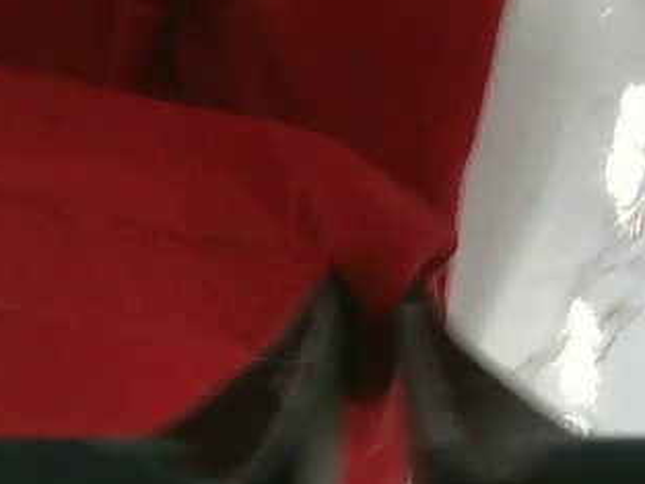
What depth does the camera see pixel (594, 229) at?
24.2 centimetres or so.
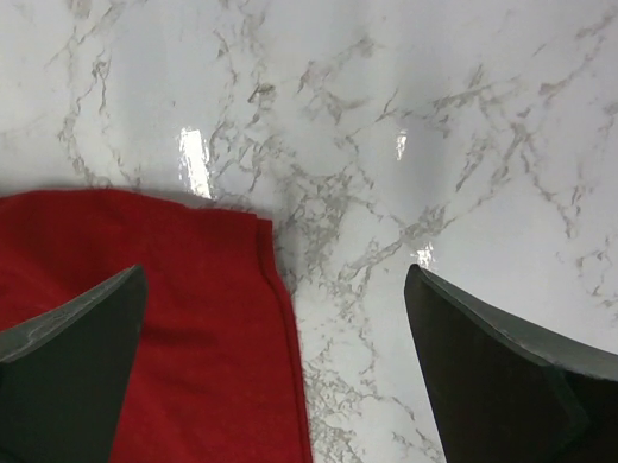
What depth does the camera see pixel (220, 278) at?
22.3 centimetres or so.
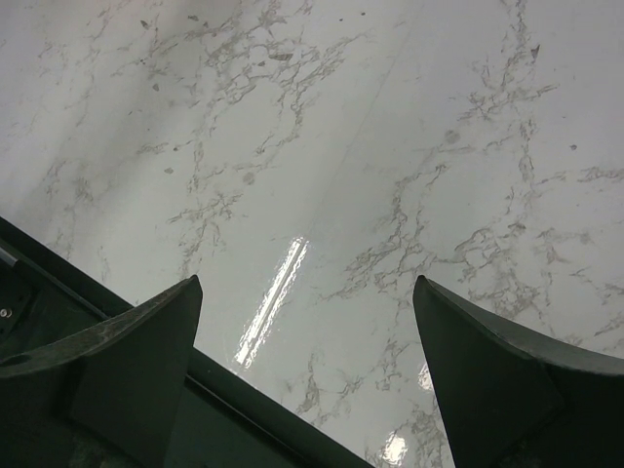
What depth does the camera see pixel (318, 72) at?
38.2 centimetres or so.
